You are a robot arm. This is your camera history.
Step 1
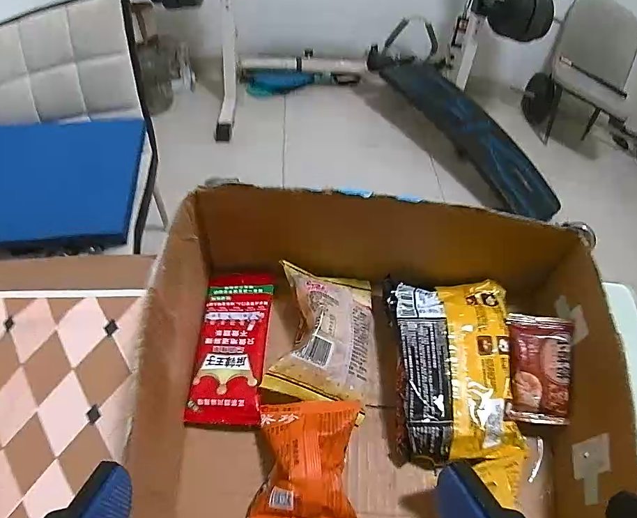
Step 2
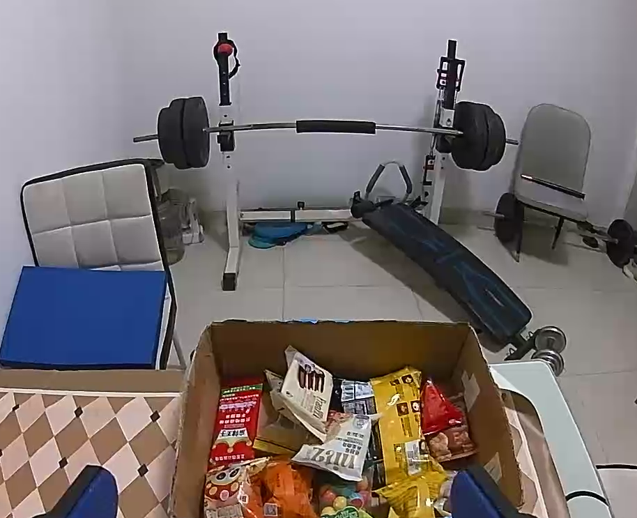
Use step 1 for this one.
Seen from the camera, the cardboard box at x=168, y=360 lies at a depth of 26 centimetres.
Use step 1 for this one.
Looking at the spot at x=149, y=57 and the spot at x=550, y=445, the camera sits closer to the spot at x=550, y=445.
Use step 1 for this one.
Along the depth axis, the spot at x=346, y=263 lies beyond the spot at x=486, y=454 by 8 centimetres.
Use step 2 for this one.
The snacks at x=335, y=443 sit 40 centimetres from the camera.
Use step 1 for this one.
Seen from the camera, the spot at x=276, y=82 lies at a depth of 163 centimetres.
